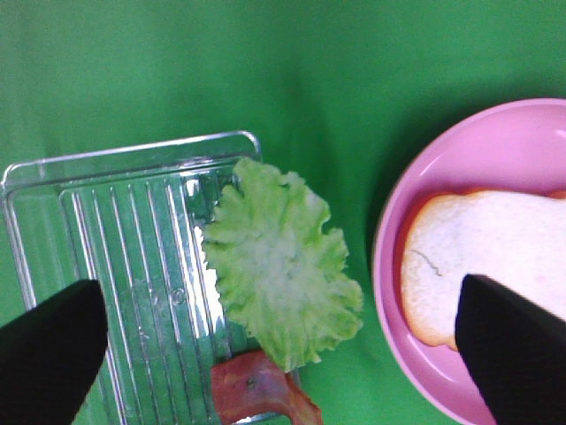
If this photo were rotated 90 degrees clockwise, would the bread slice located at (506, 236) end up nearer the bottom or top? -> bottom
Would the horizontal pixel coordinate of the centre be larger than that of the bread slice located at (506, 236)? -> no
